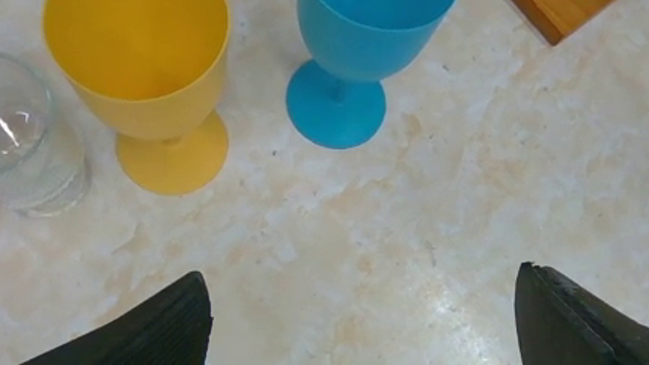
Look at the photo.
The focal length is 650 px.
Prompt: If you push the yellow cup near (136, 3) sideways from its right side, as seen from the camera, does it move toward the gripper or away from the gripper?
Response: away from the gripper

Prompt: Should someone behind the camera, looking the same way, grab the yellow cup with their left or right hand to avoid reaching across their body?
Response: left

